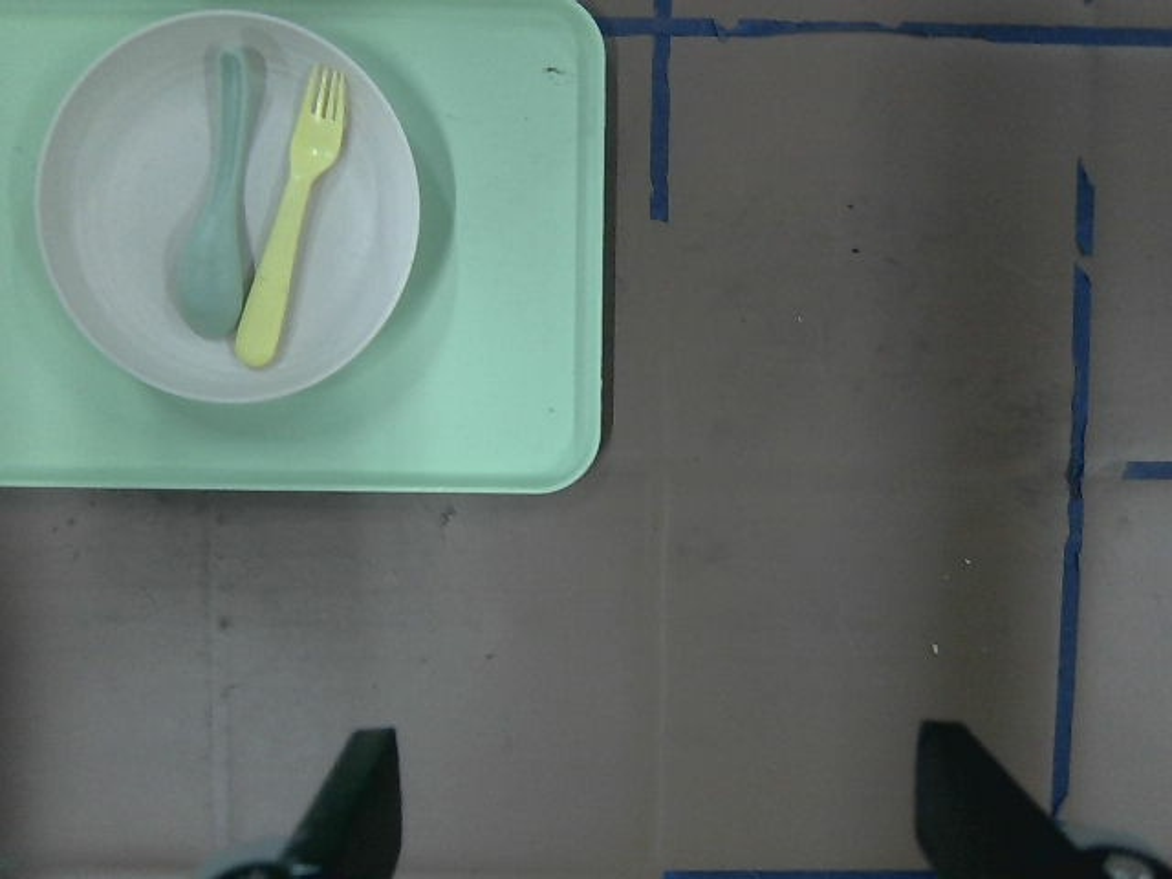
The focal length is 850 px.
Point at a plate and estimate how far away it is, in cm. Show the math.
Position in the image: (123, 174)
Opposite edges: (37, 206), (418, 206)
Span in pixels = 418 - 37 = 381 px
True span ~ 19.2 cm
Distance = focal length * true span / span in pixels = 850 * 19.2 / 381 = 42.8 cm
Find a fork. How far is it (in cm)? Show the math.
Position in the image: (319, 129)
Opposite edges: (249, 364), (337, 71)
Span in pixels = sqrt((337 - 249)**2 + (364 - 71)**2) = 306 px
True span ~ 15.9 cm
Distance = focal length * true span / span in pixels = 850 * 15.9 / 306 = 44.2 cm
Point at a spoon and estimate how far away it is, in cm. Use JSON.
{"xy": [213, 264], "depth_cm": 45.1}
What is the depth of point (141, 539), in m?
0.466
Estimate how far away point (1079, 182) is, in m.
0.464
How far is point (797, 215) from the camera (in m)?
0.463
